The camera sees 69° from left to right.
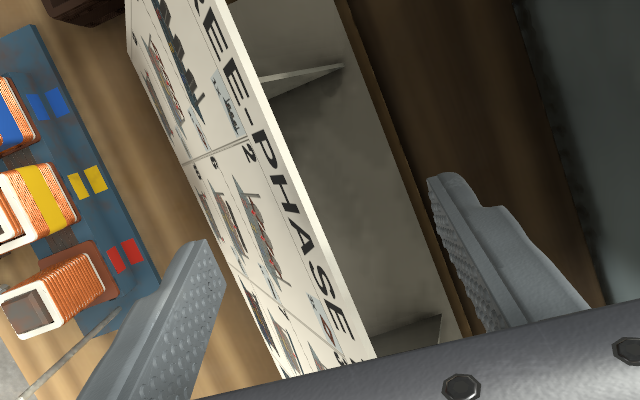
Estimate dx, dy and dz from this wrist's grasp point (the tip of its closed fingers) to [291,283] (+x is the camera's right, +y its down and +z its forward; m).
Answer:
(-0.014, 0.030, 0.072)

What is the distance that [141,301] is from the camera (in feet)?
0.420

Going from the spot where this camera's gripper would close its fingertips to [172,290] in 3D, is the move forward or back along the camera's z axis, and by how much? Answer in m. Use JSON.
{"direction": "back", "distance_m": 0.026}

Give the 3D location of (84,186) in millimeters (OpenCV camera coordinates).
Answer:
(-219, -13, 430)

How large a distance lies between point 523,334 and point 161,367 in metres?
0.082

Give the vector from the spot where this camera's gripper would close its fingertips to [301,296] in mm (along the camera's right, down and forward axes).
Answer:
(-9, 34, 64)

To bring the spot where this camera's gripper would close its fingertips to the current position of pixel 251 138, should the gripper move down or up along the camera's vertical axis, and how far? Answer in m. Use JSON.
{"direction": "up", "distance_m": 0.035}

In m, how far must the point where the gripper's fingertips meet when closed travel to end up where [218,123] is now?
0.088

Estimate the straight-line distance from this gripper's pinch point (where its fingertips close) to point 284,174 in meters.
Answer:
0.024

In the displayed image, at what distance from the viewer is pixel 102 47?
41.4cm

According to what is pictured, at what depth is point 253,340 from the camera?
470 mm

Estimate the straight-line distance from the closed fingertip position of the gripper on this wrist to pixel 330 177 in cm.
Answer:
27.1

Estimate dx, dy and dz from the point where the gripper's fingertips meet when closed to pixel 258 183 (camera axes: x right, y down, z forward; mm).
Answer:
(-27, -18, 41)

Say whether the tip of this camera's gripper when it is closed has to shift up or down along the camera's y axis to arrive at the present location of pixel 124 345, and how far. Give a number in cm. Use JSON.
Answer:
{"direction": "down", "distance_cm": 2.4}

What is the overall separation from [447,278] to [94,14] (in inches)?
15.22

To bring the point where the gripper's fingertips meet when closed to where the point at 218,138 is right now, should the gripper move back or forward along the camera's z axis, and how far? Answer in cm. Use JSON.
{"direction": "forward", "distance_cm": 7.3}

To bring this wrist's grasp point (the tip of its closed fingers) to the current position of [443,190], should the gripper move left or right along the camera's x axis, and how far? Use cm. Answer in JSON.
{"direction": "right", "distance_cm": 3.6}

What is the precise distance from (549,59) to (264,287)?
305 mm

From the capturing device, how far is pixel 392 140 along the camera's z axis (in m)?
0.416

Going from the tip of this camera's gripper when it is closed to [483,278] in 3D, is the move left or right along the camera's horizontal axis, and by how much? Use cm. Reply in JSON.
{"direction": "right", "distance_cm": 3.3}
